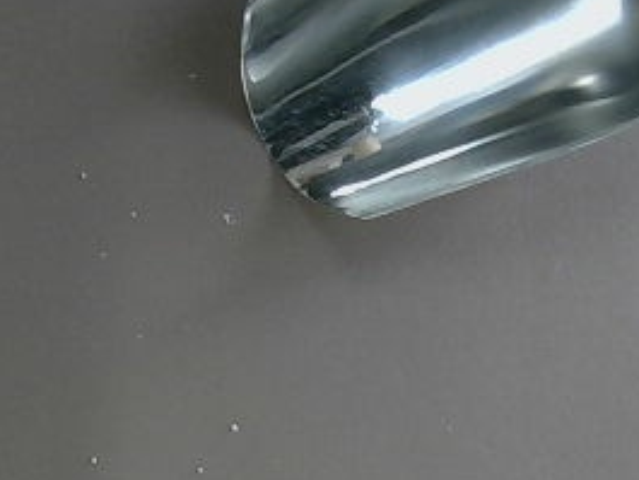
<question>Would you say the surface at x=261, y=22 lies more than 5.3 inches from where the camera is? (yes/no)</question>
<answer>yes</answer>
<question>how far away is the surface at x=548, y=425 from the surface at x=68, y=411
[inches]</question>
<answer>5.8 inches</answer>
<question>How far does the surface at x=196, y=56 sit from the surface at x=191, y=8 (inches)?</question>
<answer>0.6 inches</answer>
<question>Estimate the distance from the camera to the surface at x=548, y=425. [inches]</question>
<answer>13.4 inches</answer>
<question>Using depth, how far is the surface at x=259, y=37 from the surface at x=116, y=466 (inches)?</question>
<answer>5.3 inches</answer>
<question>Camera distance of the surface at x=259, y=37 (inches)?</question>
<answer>12.9 inches</answer>
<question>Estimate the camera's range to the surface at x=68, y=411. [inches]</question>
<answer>13.2 inches</answer>
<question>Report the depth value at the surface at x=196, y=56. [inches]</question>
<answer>13.5 inches</answer>
